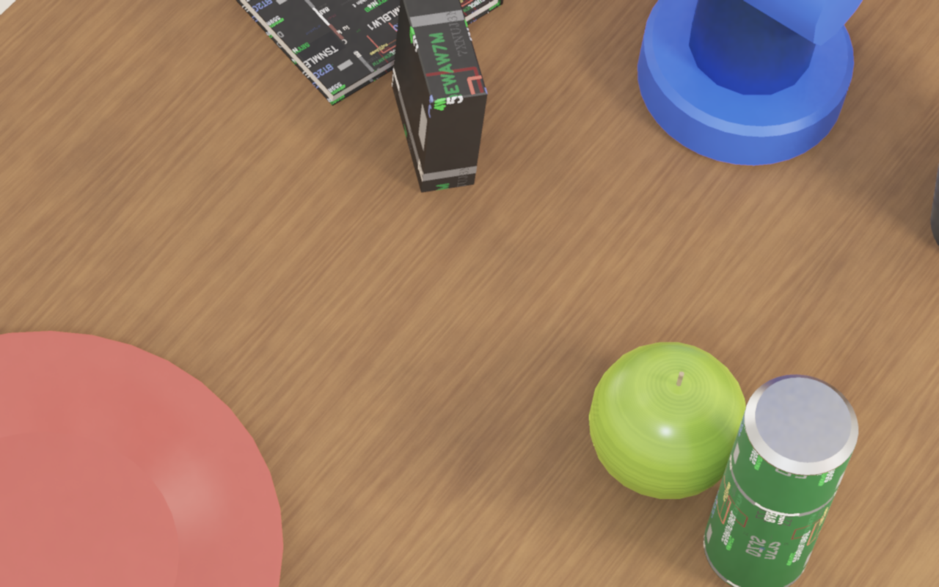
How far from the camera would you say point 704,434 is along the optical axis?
1.37 metres

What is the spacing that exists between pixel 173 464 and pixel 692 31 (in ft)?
1.21

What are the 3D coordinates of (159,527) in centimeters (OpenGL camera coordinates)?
(-15.3, -11.5, -138.4)

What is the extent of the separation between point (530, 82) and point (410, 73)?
95mm

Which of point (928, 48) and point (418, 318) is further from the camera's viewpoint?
point (928, 48)

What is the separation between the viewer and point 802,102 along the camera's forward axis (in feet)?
4.97

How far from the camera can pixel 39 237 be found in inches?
57.94

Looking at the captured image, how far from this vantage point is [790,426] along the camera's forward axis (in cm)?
129.3

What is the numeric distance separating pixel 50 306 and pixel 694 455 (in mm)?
344

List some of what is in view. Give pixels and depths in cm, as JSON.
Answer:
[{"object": "can", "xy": [780, 481], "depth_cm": 129.4}]

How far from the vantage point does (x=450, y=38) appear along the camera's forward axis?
4.778 feet

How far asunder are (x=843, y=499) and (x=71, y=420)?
0.39 metres

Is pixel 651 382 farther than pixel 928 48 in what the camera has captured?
No

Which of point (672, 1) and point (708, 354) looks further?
point (672, 1)

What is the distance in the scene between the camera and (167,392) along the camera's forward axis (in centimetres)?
141.2

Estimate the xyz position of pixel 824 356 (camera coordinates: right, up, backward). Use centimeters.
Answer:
(18.6, -3.3, -147.2)

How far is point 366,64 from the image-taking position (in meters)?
1.53

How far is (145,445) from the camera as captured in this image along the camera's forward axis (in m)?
1.40
